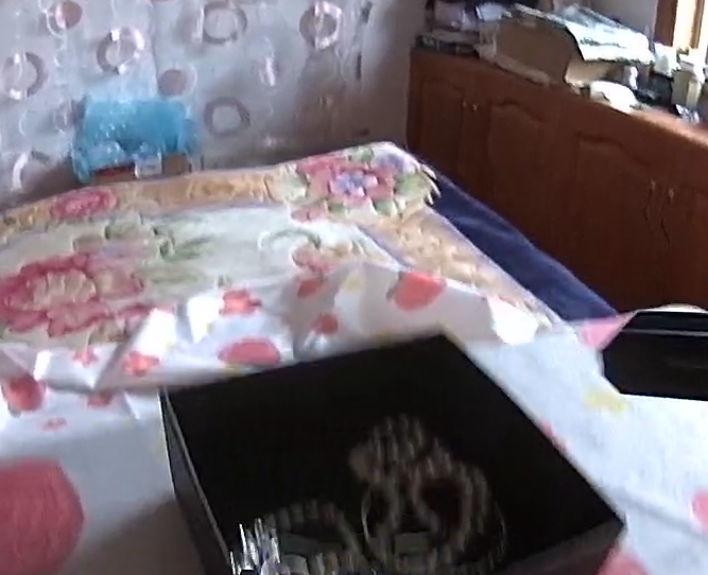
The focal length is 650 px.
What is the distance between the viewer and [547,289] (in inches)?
42.75

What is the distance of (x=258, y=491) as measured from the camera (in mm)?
263

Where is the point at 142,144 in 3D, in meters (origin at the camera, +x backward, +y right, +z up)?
(-1.878, -0.622, 0.451)

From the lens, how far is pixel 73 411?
2.326 ft

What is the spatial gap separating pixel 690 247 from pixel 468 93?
3.033 feet

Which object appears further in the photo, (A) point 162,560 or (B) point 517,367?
(B) point 517,367

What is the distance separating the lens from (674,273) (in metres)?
1.430

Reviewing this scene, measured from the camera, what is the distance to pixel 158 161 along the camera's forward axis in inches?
72.09

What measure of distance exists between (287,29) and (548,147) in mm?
890

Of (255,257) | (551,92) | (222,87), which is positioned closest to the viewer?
(255,257)

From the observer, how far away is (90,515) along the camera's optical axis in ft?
0.819

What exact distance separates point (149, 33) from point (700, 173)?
61.76 inches

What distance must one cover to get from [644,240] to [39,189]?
1728 millimetres

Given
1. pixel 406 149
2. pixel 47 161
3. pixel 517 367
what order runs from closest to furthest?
pixel 517 367 < pixel 47 161 < pixel 406 149

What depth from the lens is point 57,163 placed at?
1875 millimetres

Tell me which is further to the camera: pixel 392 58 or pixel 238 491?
pixel 392 58

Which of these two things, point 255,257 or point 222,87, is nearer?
point 255,257

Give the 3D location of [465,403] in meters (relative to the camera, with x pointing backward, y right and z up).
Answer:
(-0.273, 0.048, -0.048)

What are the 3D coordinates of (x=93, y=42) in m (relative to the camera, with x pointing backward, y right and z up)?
(-1.785, -0.758, 0.779)

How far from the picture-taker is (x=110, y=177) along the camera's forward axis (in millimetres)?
1768

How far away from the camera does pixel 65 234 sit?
1.159 m

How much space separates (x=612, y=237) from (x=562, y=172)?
0.245m

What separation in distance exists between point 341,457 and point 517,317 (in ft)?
1.750
